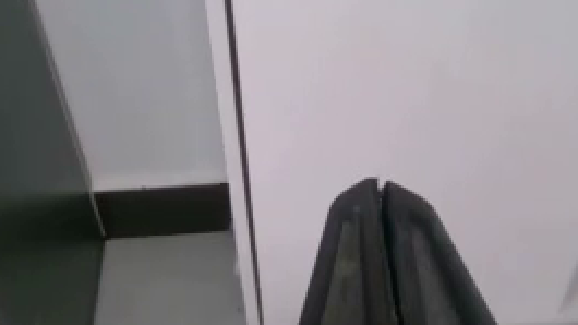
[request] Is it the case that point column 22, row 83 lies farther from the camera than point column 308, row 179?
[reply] Yes.
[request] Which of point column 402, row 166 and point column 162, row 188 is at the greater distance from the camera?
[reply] Point column 162, row 188.
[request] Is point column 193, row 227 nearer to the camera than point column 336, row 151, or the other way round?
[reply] Point column 336, row 151.
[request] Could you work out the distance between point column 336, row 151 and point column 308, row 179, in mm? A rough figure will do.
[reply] ~26 millimeters.
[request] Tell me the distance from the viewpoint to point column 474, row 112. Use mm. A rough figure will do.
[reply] ~402 millimeters.
